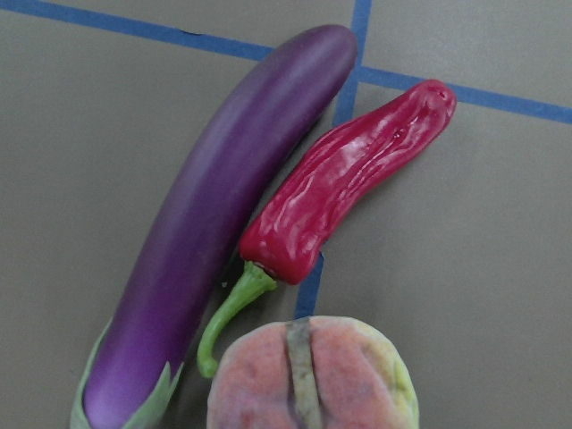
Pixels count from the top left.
**What's the depth of the point at (x=431, y=185) in this frame? Use a full sentence.**
The camera's distance to the point at (x=431, y=185) comes out to 8.9 inches.

**What depth would a depth sensor at the camera report for the point at (x=269, y=407)? Use a full sentence.**
The range from the camera to the point at (x=269, y=407) is 5.6 inches.

**The point at (x=441, y=375) and the point at (x=61, y=39): which one is nearer to the camera? Use a full sentence.**
Between the point at (x=441, y=375) and the point at (x=61, y=39), the one that comes first in depth is the point at (x=441, y=375).

**Along the viewing direction, how far away is the point at (x=191, y=133)? Use a full sentence.**
Along the camera's viewing axis, the point at (x=191, y=133) is 9.0 inches out.

**Straight-line distance, the point at (x=551, y=12) to the point at (x=542, y=179)? Use a full sentence.**
The actual distance between the point at (x=551, y=12) and the point at (x=542, y=179) is close to 4.2 inches.

**quick q: the point at (x=551, y=12) under 20 inches from the cam?**
Yes

**distance the point at (x=191, y=133) and the point at (x=431, y=185)
Use a full sentence.**
The distance from the point at (x=191, y=133) to the point at (x=431, y=185) is 5.3 inches.

**Compute the depth of the point at (x=542, y=179) in camera coordinates. Use a full sentence.**
The point at (x=542, y=179) appears at a camera distance of 9.0 inches.

